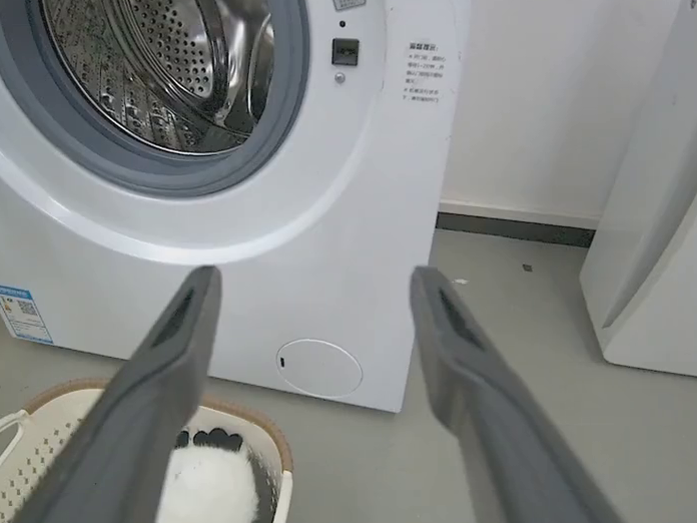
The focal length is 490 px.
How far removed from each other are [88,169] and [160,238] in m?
0.112

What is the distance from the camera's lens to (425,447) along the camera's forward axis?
66.3cm

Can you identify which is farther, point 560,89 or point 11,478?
point 560,89

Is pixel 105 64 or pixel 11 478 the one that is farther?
pixel 105 64

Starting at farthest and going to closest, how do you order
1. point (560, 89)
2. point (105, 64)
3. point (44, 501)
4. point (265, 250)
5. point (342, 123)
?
1. point (560, 89)
2. point (105, 64)
3. point (265, 250)
4. point (342, 123)
5. point (44, 501)

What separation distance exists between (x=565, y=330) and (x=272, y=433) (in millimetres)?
572

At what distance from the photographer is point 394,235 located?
0.496 meters

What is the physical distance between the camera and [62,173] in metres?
0.544

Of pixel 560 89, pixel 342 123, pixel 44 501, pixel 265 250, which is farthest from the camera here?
pixel 560 89

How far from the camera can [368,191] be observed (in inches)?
18.53

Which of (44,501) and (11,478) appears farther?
(11,478)

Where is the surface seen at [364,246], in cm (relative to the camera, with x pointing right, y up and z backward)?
(1.6, 1.5, -51.0)

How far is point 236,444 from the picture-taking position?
0.513 metres

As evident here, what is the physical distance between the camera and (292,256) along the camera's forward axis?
534 millimetres

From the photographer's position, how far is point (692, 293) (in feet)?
2.189

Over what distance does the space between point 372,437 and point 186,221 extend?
0.374 meters

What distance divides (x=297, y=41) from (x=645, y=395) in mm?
698

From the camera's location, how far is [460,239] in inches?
41.40

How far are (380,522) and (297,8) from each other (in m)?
0.550

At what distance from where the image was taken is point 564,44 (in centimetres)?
81.6

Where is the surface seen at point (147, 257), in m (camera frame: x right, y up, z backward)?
(-0.240, 0.004, -0.574)

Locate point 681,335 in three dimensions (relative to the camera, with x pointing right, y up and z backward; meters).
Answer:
(0.465, -0.103, -0.719)

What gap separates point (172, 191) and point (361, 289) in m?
0.235
